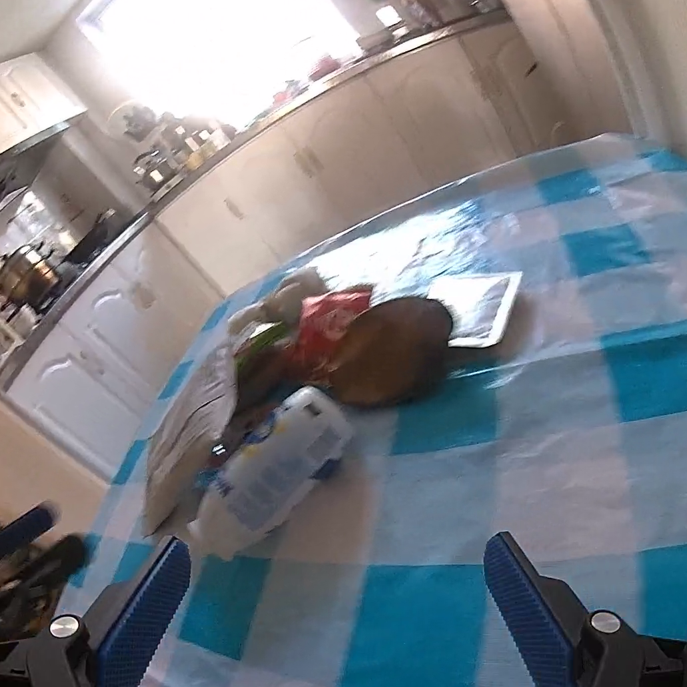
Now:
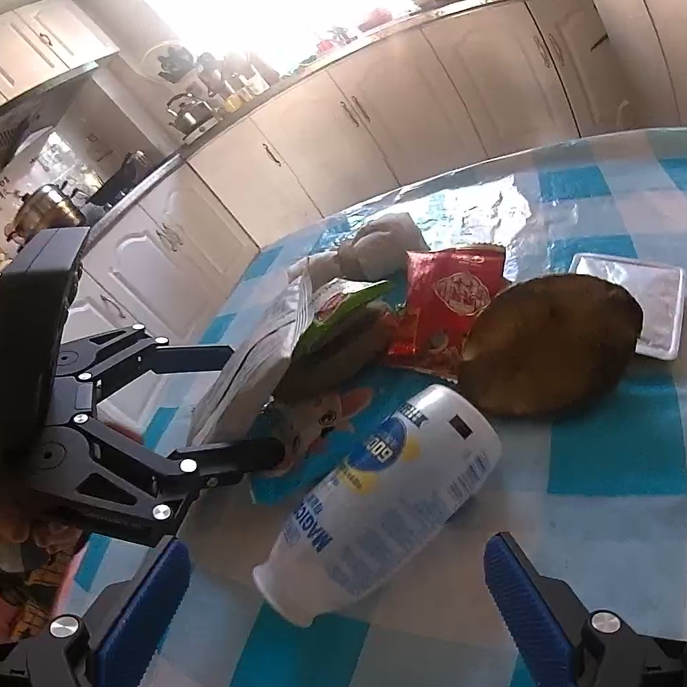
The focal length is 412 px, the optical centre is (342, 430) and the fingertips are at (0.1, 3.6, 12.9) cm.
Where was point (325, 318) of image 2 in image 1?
[241, 357]
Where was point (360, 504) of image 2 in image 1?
[249, 465]
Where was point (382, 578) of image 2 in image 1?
[272, 517]
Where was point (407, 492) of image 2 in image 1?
[279, 455]
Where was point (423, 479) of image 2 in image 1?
[289, 445]
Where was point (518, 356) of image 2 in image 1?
[366, 362]
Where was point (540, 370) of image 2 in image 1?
[382, 370]
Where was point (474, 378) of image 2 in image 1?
[338, 382]
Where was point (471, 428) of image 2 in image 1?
[321, 410]
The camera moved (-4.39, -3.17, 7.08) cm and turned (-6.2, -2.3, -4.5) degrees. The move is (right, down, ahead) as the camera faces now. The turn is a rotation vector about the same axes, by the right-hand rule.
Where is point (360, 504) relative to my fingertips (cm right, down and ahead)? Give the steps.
Match in image 1: (249, 465)
Lens distortion: small
Corrected for the turn = (249, 465) rotated by (6.2, 2.3, 4.5) degrees = (266, 414)
Disparity in x = 266 - 360 = -94 px
Pixels from centre = 266 - 342 = -76 px
Depth = (focal length * move right - pixels from centre * move ahead) / disparity = (412 * (-4.39) - (-76) * 7.08) / (-94) = (-1808.68 - (-538.08)) / (-94) = -1270.6 / (-94) = 13.5 cm
Right of the camera = (x - centre x) * depth / focal length = (360 - 342) * 13.5 / 412 = 0.6 cm
Down from the camera = (y - centre y) * depth / focal length = (504 - 430) * 13.5 / 412 = 2.4 cm
From the fingertips = (right, down, depth) - fingertips = (0.6, 2.4, 13.5) - (0.1, 3.6, 12.9) = (0.5, -1.2, 0.6) cm
Between the fingers? maybe
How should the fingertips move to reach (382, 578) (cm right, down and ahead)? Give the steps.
Match in image 1: (272, 517)
Lens distortion: small
Corrected for the turn = (272, 517) rotated by (6.2, 2.3, 4.5) degrees = (285, 466)
Disparity in y = 466 - 578 = -112 px
Pixels from centre = 466 - 430 = 36 px
Depth = (focal length * move down - pixels from centre * move ahead) / disparity = (412 * (-3.17) - 36 * 7.08) / (-112) = (-1306.04 - 254.88) / (-112) = -1560.92 / (-112) = 13.9 cm
Right of the camera: about 1.4 cm
Down from the camera: about 5.2 cm
From the fingertips = (right, down, depth) - fingertips = (1.4, 5.2, 13.9) - (0.1, 3.6, 12.9) = (1.3, 1.6, 1.0) cm
Between the fingers? maybe
